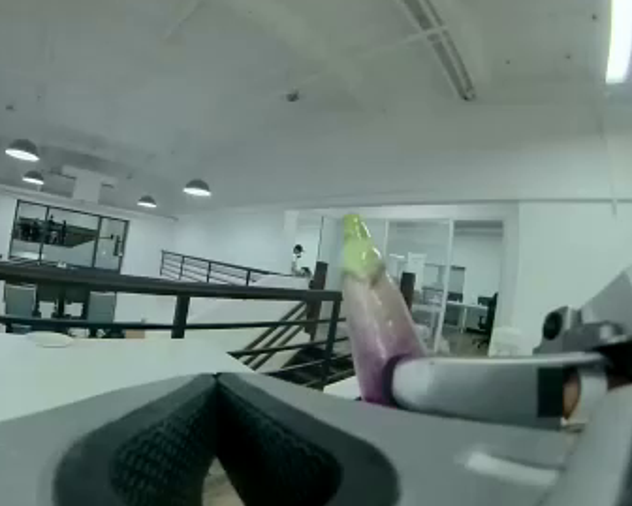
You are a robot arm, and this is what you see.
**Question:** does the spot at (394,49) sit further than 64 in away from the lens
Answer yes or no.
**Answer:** yes

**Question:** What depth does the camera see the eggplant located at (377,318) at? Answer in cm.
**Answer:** 15.5

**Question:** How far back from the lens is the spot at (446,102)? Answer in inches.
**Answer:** 153.9

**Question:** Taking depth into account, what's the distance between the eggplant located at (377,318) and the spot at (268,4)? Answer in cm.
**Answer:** 330.7

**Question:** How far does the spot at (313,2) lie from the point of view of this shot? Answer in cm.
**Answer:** 232.2

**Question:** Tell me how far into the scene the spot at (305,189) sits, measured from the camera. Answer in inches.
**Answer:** 205.3

